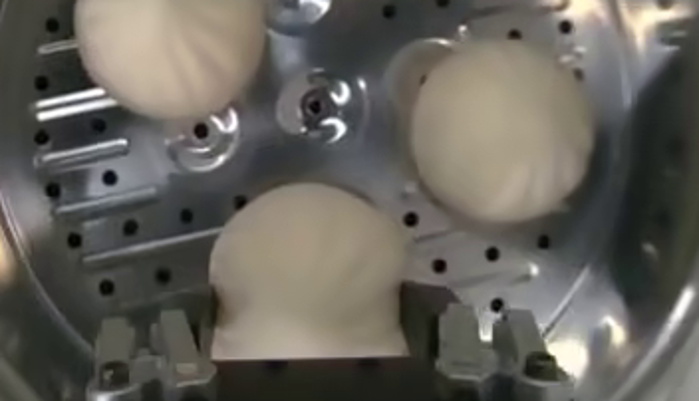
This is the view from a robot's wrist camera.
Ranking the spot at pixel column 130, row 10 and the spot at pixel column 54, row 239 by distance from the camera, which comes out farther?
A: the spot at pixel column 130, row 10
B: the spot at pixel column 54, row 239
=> B
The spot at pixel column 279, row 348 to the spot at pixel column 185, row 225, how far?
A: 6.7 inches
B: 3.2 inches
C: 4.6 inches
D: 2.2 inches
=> B
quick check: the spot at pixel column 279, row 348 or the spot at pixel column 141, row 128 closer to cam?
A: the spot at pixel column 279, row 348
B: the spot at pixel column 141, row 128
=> A
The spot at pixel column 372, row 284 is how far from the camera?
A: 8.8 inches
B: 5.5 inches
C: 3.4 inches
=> A
